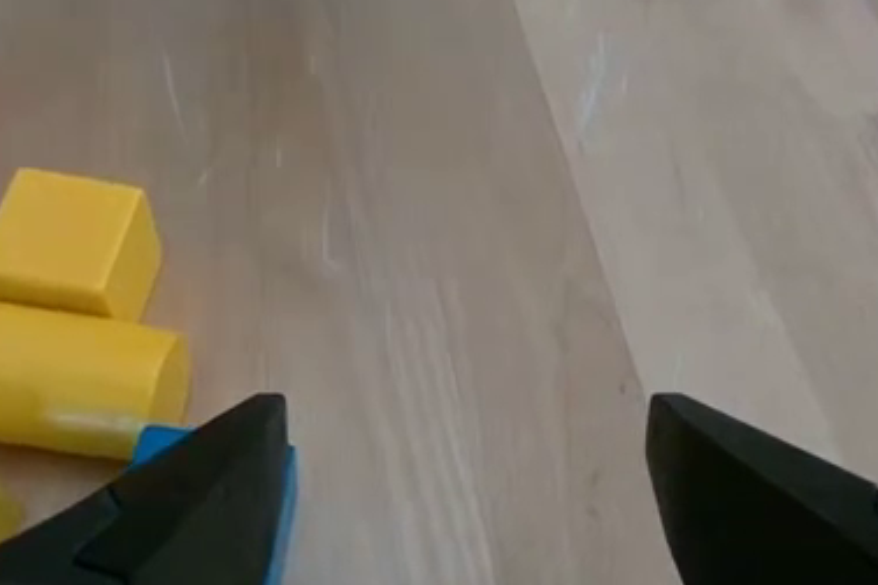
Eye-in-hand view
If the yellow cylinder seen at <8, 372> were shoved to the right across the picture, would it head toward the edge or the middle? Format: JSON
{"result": "the middle"}

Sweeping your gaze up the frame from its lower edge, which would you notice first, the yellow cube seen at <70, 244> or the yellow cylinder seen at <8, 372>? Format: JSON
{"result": "the yellow cylinder"}

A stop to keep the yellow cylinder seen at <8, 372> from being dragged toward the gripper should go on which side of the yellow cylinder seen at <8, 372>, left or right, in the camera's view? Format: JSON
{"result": "right"}

